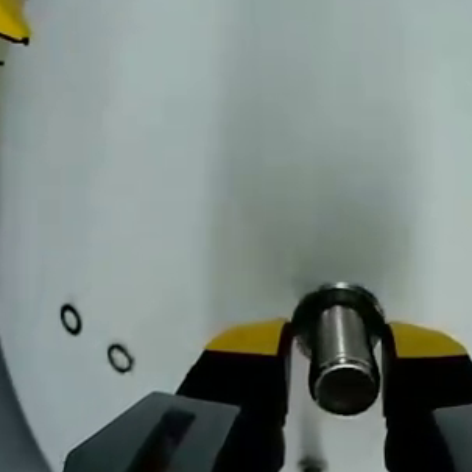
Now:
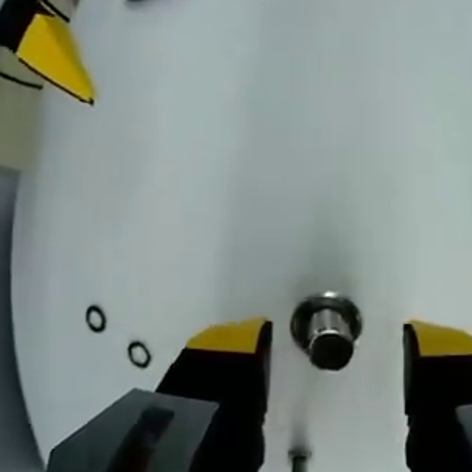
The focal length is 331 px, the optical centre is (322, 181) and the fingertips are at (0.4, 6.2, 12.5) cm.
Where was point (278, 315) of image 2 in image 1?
[286, 313]
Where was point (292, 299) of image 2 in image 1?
[295, 295]
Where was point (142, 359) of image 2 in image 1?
[124, 363]
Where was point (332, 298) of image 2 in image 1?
[344, 290]
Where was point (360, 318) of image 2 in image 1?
[380, 309]
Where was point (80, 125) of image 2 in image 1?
[44, 100]
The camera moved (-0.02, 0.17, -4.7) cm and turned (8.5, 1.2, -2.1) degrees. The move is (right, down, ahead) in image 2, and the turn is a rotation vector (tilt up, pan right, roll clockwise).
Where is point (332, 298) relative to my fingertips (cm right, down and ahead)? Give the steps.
In image 1: (344, 290)
Lens distortion: small
Without the rotation = (344, 290) rotated by (-8.5, -1.2, 2.1) degrees = (333, 348)
Shift in y = 348 - 298 = 50 px
Pixels from centre = 348 - 181 = 167 px
Depth = (focal length · move down - pixels from centre · move ahead) / shift = (331 · 0.17 - 167 · (-4.7)) / 50 = (56.27 - (-784.9)) / 50 = 841.17 / 50 = 16.8 cm
Right of the camera ≈ 0.5 cm
Down from the camera ≈ 6.2 cm
Offset = (right, down, depth) - fingertips = (0.5, 6.2, 16.8) - (0.4, 6.2, 12.5) = (0.1, 0.0, 4.3) cm
Between the fingers? no
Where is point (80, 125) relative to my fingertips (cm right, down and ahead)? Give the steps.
In image 1: (44, 100)
Lens distortion: too large to triangulate
Depth ≈ 20.6 cm
Right of the camera ≈ -19.1 cm
Down from the camera ≈ -4.4 cm
Offset = (right, down, depth) - fingertips = (-19.1, -4.4, 20.6) - (0.4, 6.2, 12.5) = (-19.5, -10.6, 8.1) cm
Between the fingers? no
